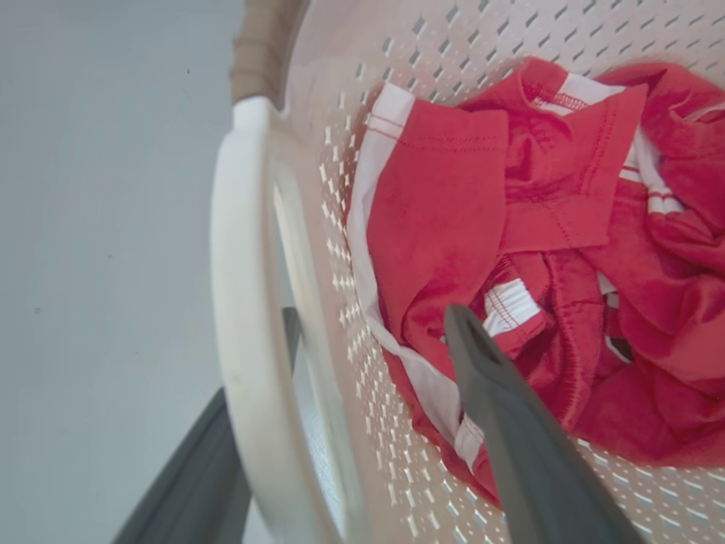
**Report the depth value at pixel (447,110). I need it in metres.**
0.153m from the camera.

**Which is farther away in this picture, pixel (222,32) or pixel (677,259)?**
That would be pixel (222,32).

**Which is nearer to us in this shot, pixel (269,88) or pixel (327,109)?**
Should be pixel (269,88).

**depth of pixel (357,109)
I need it in metres.**
It's roughly 0.125m from the lens.

